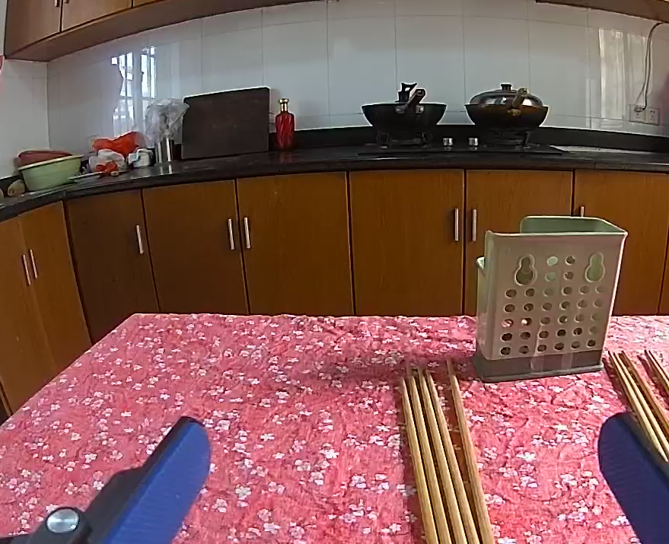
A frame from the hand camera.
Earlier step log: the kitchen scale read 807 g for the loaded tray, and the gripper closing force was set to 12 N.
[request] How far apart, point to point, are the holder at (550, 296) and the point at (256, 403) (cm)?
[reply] 28.3 cm
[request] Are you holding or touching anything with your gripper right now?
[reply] No, there is nothing between my gripper fingers.
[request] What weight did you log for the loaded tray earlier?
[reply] 807 g
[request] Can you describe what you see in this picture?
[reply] A kitchen with wooden cabinets and two pans on a stove is behind a table with a pink floral cloth, where wooden chopsticks lie near a perforated utensil holder, and two blue gripper fingers show at the bottom.
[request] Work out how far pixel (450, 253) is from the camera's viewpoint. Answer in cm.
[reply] 154.8 cm
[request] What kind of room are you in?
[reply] I am in a kitchen.
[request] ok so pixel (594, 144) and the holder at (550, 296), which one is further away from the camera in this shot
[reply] pixel (594, 144)
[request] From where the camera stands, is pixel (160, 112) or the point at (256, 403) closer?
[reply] the point at (256, 403)
